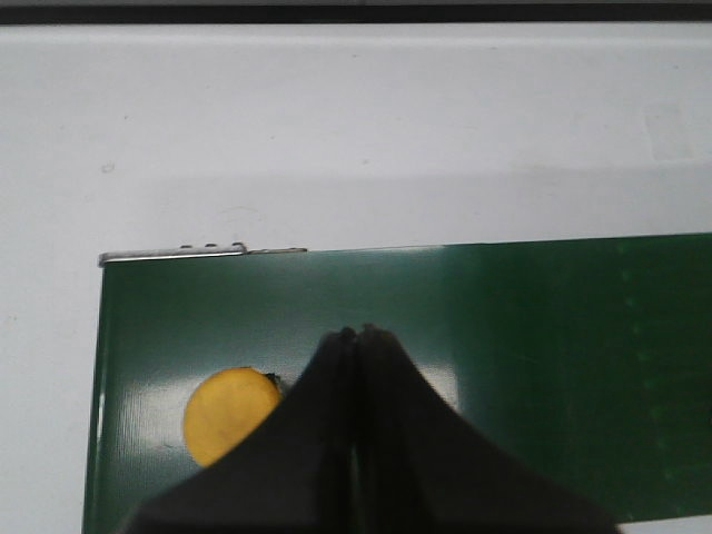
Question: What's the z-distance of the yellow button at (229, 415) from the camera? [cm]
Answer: 20.6cm

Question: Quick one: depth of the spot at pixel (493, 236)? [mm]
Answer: 377mm

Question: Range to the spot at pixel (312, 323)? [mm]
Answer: 289mm

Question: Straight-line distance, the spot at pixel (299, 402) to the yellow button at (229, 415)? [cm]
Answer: 13.1cm

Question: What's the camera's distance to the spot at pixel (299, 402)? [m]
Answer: 0.087m

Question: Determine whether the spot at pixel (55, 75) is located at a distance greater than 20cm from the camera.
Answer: yes

